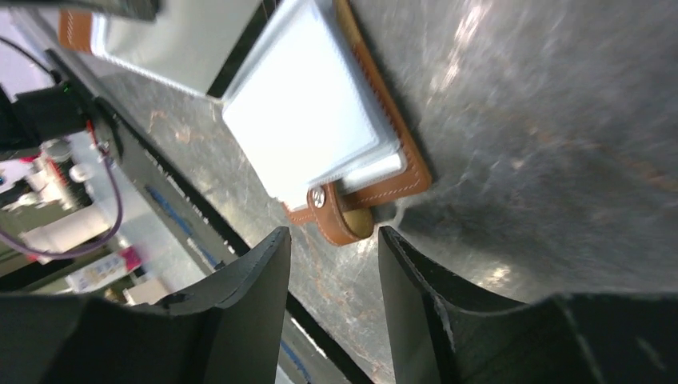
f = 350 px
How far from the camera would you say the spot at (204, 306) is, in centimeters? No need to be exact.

7 cm

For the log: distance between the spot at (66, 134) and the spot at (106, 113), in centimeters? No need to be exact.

8 cm

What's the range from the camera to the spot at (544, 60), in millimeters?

87 mm

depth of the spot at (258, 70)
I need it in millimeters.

153 mm

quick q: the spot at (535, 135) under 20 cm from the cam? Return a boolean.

true

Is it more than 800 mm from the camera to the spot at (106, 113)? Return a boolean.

false

